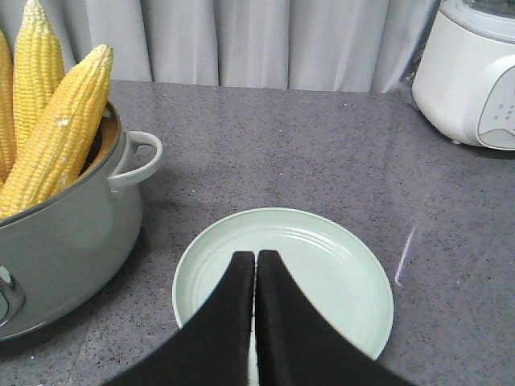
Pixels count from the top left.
**If you cut the photo in half but wanted to keep the corn, which half would you keep, left or right?**
left

**Which side of the corn would you tap to send it toward the middle of the picture, left or right?**
left

**Which half of the frame is the worse place to drop a tool that must not touch the pot at 65,245, right or left?**
left

